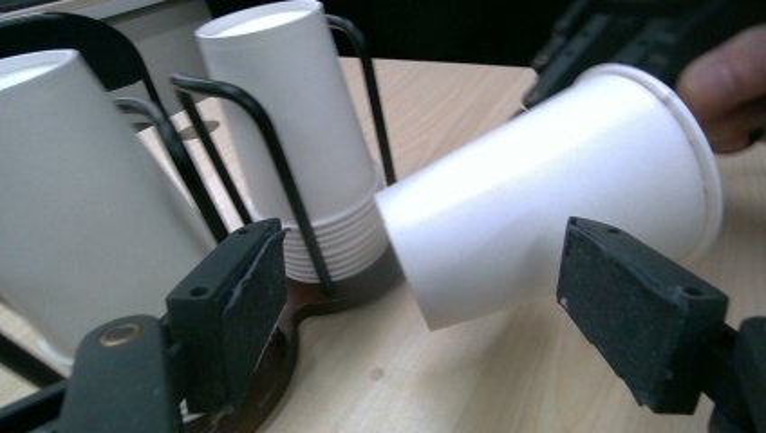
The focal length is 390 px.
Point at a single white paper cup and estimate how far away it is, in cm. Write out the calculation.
Position in the image: (544, 201)
Edges: (399, 260), (706, 138)
Size in the image = √((706 − 399)² + (260 − 138)²) = 330 px
Real size ≈ 9.2 cm
Depth = focal length × real size ÷ size in the image = 390 × 9.2 ÷ 330 = 10.9 cm
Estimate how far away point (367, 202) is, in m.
0.209
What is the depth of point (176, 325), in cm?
6.6
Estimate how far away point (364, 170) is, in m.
0.205
